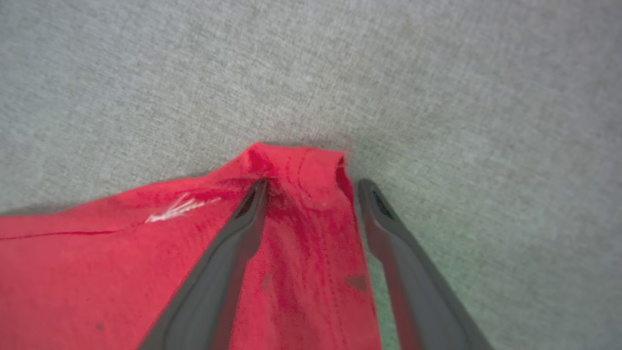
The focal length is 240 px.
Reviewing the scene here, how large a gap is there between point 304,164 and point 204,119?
40 mm

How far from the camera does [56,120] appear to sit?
84 millimetres

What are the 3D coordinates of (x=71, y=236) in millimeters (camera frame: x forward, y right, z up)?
(94, -98, -26)

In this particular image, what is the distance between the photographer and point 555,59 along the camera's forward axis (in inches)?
3.42

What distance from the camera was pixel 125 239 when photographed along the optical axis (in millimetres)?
93

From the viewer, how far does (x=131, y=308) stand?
0.320 ft

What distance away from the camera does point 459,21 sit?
86mm

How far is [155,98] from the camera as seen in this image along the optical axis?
8.3 cm

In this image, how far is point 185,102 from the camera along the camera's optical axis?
86 millimetres

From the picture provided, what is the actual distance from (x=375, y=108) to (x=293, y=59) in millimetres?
35

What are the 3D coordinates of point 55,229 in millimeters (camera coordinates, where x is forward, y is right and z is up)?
(93, -104, -23)

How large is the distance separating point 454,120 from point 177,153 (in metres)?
0.103

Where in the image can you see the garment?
(301, 234)

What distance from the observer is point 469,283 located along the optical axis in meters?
0.093

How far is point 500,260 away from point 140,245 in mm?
143
